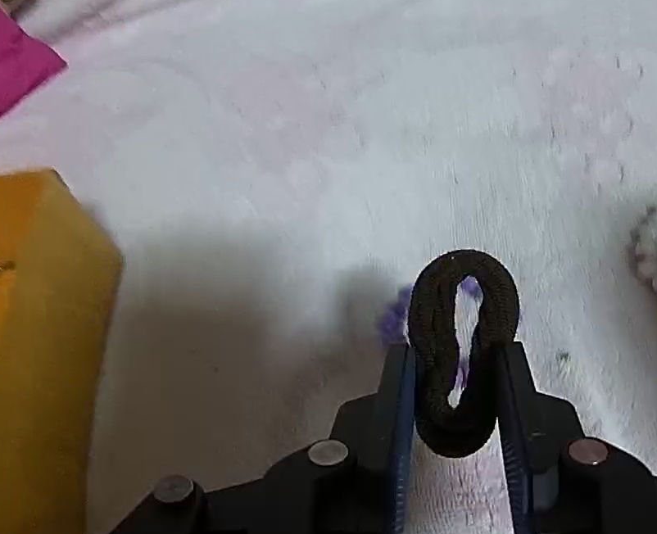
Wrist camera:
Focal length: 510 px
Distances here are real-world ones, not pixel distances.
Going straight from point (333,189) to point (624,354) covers 14.9 centimeters.
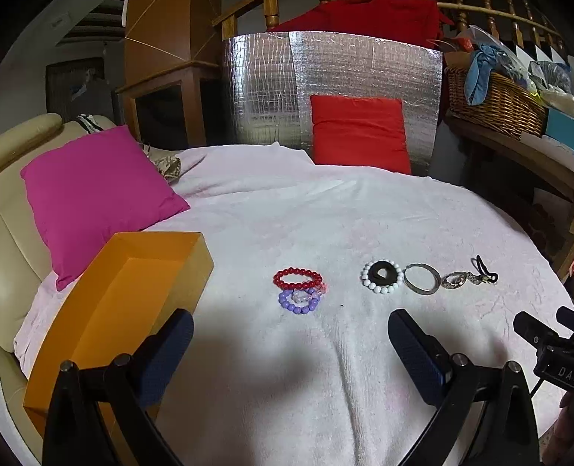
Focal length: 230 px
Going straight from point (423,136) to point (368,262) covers 91.4 centimeters.
